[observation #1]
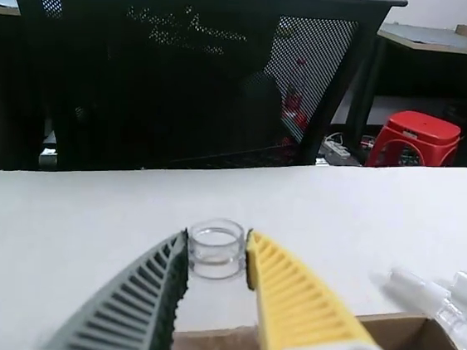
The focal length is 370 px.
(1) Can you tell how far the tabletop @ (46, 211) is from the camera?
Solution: 335 mm
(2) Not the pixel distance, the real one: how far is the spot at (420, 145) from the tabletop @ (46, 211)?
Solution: 1370 mm
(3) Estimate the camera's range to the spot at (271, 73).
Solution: 504 mm
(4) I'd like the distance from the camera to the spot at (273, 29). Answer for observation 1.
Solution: 446 mm
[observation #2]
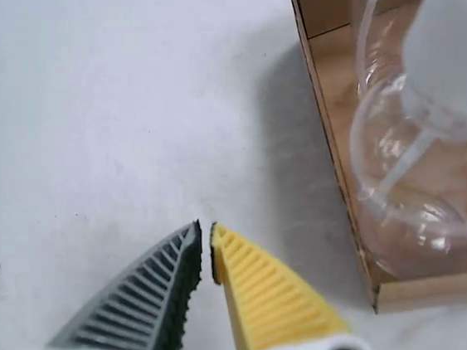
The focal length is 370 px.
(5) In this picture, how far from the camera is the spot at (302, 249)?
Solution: 172 mm
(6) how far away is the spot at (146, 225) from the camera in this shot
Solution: 202 mm
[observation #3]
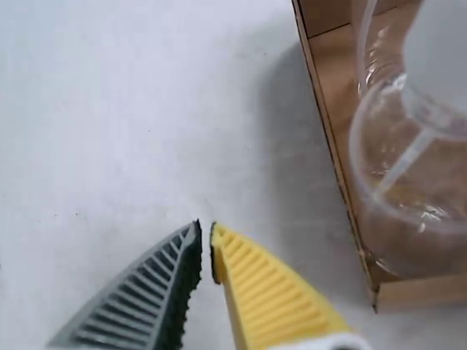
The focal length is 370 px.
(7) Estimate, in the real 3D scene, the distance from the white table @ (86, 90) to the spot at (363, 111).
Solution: 182 mm
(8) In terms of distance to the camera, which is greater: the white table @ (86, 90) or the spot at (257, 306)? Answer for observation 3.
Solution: The white table @ (86, 90)
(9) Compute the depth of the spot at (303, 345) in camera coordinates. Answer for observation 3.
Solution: 77 mm
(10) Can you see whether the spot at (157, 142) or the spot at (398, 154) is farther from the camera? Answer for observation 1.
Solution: The spot at (398, 154)
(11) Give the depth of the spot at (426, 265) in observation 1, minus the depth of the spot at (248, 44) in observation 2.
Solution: 104 mm
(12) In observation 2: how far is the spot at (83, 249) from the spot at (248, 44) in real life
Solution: 154 mm
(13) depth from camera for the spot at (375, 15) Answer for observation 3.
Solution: 199 mm
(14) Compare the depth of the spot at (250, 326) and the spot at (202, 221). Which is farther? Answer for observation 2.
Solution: The spot at (202, 221)
